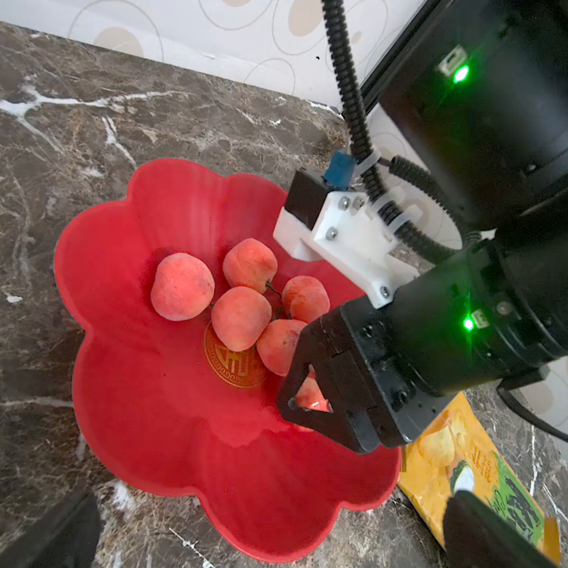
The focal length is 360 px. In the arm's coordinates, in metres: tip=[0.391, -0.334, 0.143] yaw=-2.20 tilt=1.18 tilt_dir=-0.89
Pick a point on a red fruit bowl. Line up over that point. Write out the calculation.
Red fruit bowl: at (185, 429)
Where the gripper would land: (138, 548)
Gap right in the image ~ 0.013 m
Gap up in the image ~ 0.057 m
Image right, in the arm's axes = (cos(yaw), sin(yaw)) = (cos(-2.20), sin(-2.20)) = (-0.589, -0.808)
Image up, in the arm's axes = (-sin(yaw), cos(yaw)) = (0.808, -0.589)
Move = gap right * image right + gap up * image up = 0.013 * (-0.589, -0.808) + 0.057 * (0.808, -0.589) = (0.038, -0.044) m
Goal = tip + move = (0.391, -0.334) + (0.038, -0.044) = (0.429, -0.378) m
Length of the move = sqrt(0.038**2 + (-0.044)**2) = 0.058 m
Lined up to begin with (within 0.02 m)? 0.058 >= 0.02, so no
